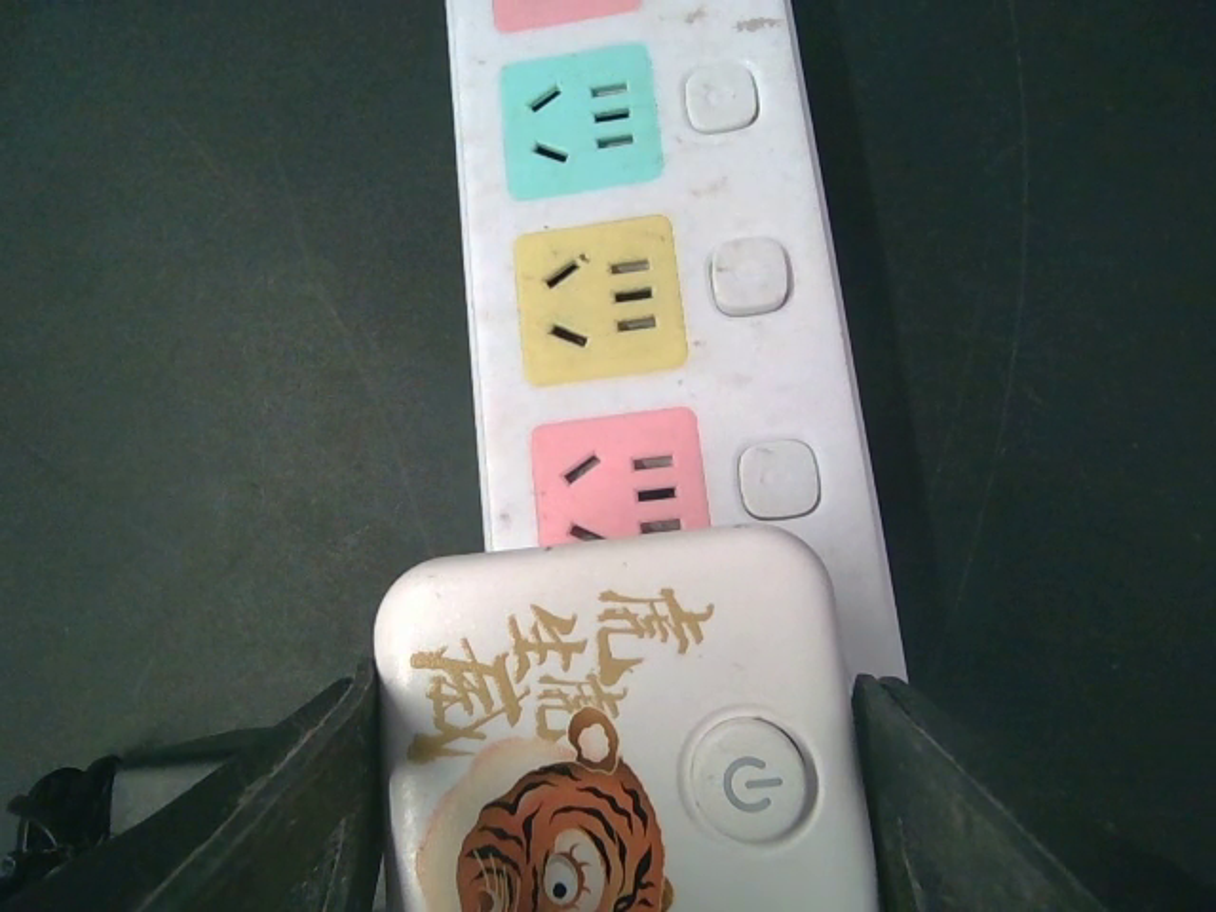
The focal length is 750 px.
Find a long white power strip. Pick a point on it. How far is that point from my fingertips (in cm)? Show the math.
Where the fingertips would meet: at (621, 717), depth ≈ 9.6 cm
Long white power strip: at (665, 384), depth ≈ 15.0 cm
Forward = object depth - fingertip depth = 15.0 - 9.6 = 5.4 cm
Right of the fingertips ≈ 1.0 cm
Down from the fingertips ≈ -4.8 cm
Straight-line distance = sqrt(forward^2 + right^2 + down^2) = sqrt(5.4^2 + 1.0^2 + (-4.8)^2) = 7.3 cm
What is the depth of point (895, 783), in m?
0.083
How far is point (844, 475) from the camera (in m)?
0.144
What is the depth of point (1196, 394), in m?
0.166
